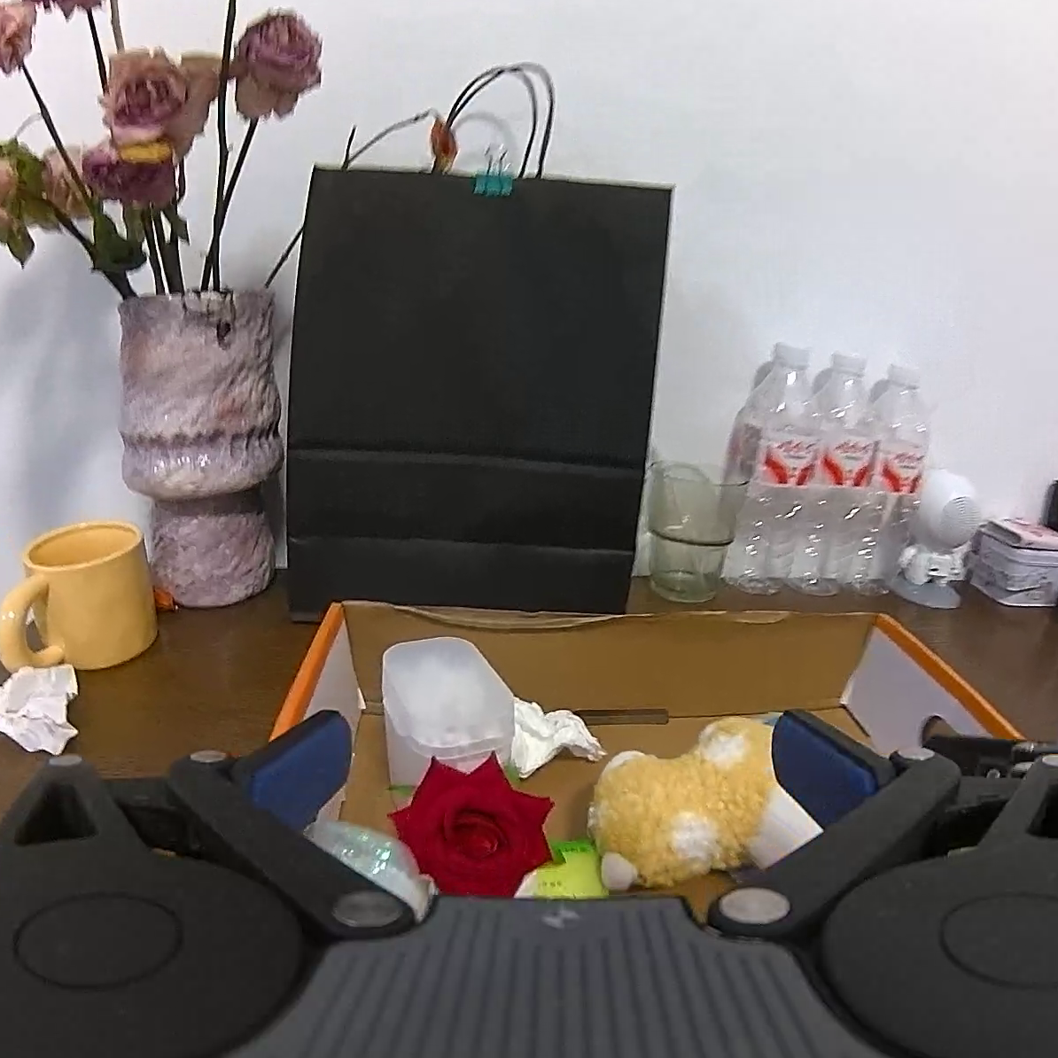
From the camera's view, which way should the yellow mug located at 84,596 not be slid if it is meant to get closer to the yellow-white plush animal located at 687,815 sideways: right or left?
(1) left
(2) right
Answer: 1
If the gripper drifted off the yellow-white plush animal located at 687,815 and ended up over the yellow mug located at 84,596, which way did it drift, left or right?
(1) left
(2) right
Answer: 1
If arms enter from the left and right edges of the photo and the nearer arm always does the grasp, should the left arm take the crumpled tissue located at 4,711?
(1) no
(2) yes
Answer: 2
